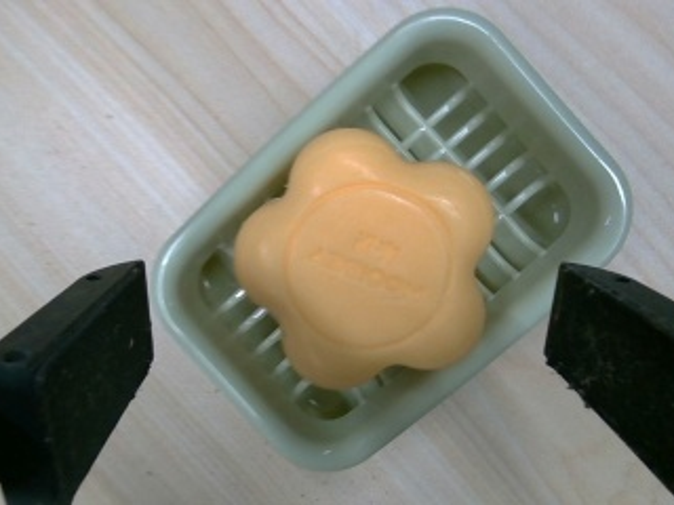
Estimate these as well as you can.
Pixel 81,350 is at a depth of 0.067 m.
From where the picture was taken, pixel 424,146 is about 0.147 m away.
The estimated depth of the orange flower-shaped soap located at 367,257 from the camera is 0.105 m.
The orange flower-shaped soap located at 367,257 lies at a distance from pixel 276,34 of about 0.091 m.
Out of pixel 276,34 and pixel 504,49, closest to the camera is pixel 504,49.
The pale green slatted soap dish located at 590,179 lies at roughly 0.128 m from the camera.
